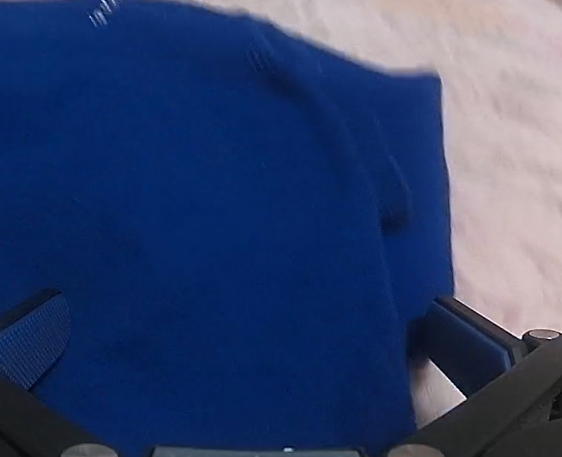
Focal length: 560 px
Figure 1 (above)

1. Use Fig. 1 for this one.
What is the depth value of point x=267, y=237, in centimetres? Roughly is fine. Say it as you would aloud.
Seventeen centimetres
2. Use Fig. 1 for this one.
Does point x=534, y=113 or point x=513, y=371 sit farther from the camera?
Point x=534, y=113
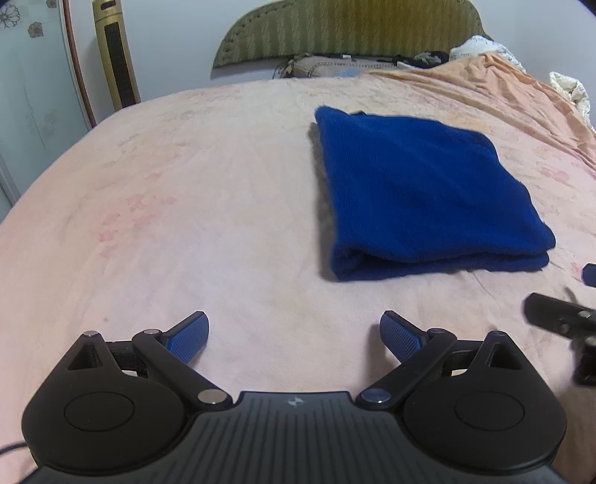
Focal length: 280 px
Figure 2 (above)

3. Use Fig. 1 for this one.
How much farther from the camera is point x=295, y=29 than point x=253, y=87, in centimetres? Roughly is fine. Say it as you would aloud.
Eight centimetres
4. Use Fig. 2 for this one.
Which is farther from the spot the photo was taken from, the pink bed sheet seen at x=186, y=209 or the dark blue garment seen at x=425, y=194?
The pink bed sheet
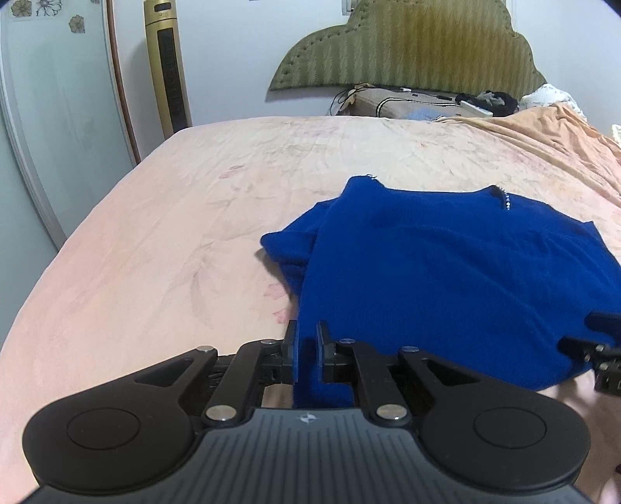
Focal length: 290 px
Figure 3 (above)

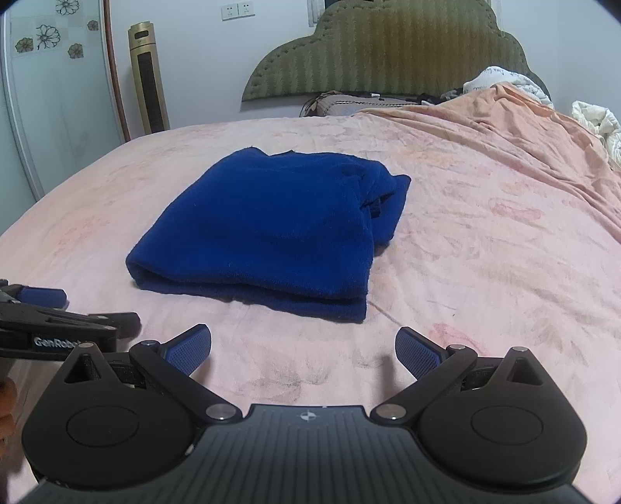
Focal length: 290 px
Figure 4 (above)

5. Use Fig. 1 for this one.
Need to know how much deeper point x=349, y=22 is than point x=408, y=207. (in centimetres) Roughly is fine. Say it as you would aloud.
Thirteen centimetres
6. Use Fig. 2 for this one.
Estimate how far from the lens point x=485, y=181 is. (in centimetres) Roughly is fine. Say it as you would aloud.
Twenty-one centimetres
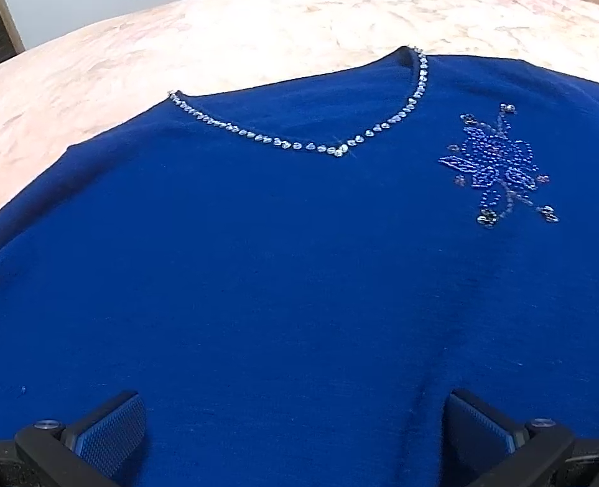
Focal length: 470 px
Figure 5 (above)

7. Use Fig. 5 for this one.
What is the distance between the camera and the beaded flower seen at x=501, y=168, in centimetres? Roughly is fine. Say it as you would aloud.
Twenty-five centimetres
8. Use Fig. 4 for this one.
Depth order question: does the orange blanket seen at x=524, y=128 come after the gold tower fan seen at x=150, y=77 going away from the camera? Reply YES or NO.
NO
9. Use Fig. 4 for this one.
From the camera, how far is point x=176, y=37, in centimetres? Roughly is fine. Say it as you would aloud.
One hundred seven centimetres
